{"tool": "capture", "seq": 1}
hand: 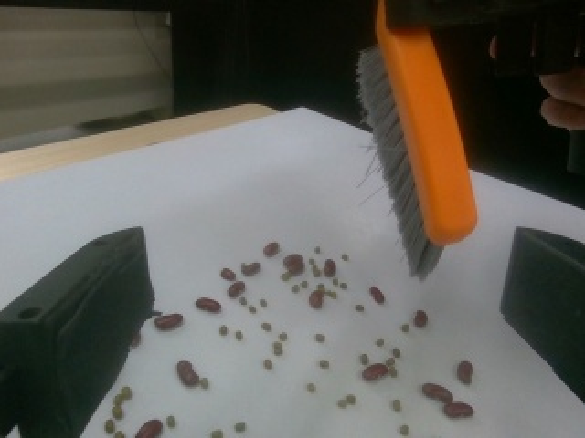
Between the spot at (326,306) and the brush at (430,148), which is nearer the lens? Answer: the brush at (430,148)
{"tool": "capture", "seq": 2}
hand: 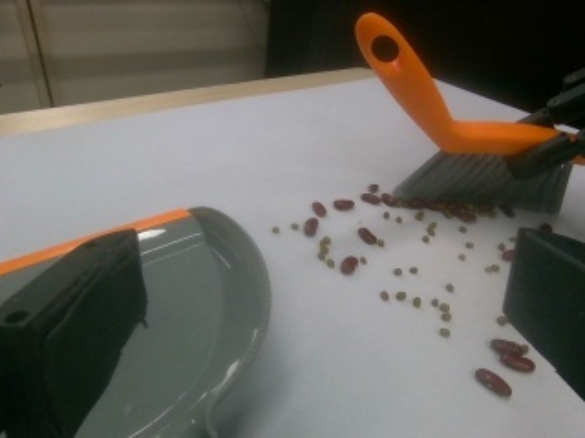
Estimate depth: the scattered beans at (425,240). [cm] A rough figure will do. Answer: about 28 centimetres
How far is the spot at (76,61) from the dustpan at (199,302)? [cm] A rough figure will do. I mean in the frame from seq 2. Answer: about 138 centimetres
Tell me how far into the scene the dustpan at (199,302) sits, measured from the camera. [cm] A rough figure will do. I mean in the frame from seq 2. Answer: about 21 centimetres
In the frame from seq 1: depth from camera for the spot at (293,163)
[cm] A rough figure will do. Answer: about 45 centimetres
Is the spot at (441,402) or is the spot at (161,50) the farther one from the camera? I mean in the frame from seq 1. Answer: the spot at (161,50)
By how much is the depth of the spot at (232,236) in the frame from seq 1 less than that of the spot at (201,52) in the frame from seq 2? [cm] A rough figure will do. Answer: 122 centimetres
